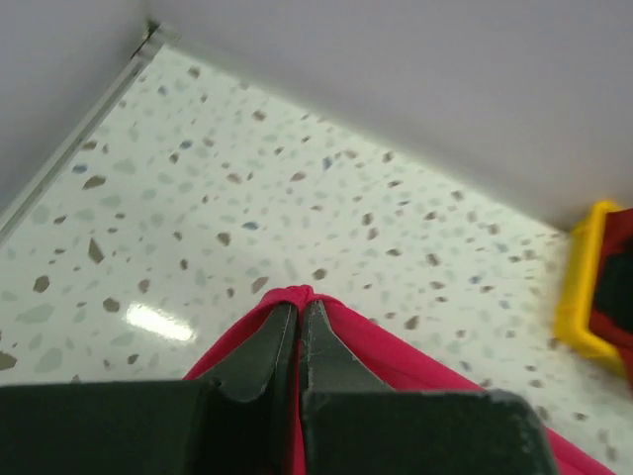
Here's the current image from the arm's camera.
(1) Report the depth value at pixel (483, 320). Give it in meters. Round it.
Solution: 0.54 meters
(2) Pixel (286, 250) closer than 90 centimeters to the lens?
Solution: yes
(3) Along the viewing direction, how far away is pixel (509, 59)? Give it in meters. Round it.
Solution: 0.46 meters
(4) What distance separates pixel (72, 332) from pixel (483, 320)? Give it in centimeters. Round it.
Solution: 51 centimeters
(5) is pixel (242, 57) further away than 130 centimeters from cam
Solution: no
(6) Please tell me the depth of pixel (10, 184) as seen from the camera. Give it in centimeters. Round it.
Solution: 44 centimeters
